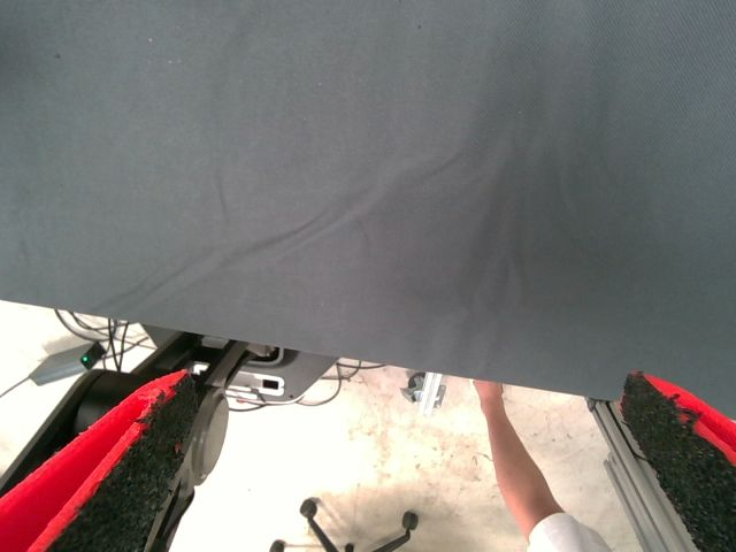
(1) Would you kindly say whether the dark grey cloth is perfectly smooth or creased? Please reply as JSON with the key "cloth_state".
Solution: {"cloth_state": "creased"}
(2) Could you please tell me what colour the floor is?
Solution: Pale, off-white
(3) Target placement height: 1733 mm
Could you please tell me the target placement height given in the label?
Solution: The target placement height is 1733 mm.
(4) How much distance separates the camera from point <259, 337>? Use a full sentence.
Solution: Point <259, 337> sits 28.1 centimetres from the camera.
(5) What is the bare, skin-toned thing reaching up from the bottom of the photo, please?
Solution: A person's arm
(6) Please report the distance between the lens and the pale floor at <368, 460>. Use a full sentence.
Solution: The distance from the camera to the pale floor at <368, 460> is 171.4 centimetres.
(7) Which is at a greater distance from the camera, point <428, 420> or point <73, 260>? Use a full sentence.
Solution: Checking point <428, 420> against point <73, 260>, the farther from the camera turns out to be point <428, 420>.
